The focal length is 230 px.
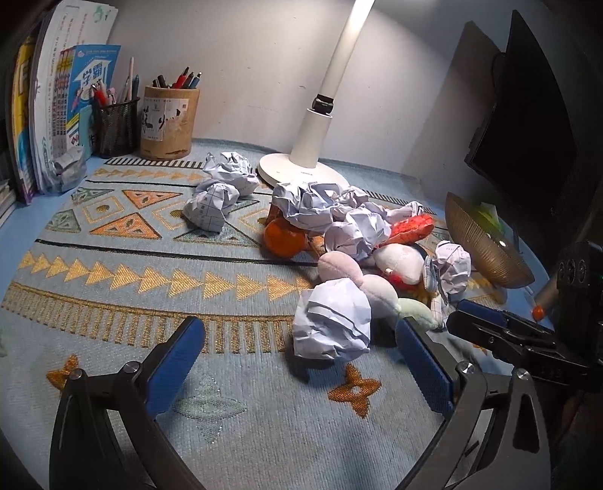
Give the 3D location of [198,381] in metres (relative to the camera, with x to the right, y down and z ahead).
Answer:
(-0.062, 0.080, 0.118)

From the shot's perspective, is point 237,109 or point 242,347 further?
point 237,109

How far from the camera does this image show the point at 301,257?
0.235 meters

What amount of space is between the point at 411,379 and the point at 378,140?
464 mm

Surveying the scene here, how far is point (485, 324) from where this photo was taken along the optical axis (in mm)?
158

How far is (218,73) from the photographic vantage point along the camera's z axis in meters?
0.303

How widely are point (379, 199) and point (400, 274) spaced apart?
0.249m

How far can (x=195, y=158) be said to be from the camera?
1.119 feet

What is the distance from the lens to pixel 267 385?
5.16 inches

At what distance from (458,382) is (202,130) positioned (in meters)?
0.484

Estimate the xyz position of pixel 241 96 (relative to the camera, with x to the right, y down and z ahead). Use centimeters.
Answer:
(-10.4, -28.3, 34.4)

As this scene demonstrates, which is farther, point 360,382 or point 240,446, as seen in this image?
point 360,382

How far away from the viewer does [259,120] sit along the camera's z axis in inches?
15.08

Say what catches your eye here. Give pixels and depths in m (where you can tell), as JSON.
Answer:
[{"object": "brown ribbed bowl", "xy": [484, 245], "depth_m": 0.282}, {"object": "dark monitor", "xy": [528, 124]}, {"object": "orange", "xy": [283, 237], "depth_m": 0.209}]

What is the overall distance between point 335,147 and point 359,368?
16.77 inches

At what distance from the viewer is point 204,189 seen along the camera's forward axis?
22.8 cm

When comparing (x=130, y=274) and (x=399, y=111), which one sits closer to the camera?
(x=130, y=274)

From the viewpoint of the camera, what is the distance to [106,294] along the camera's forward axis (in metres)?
0.132
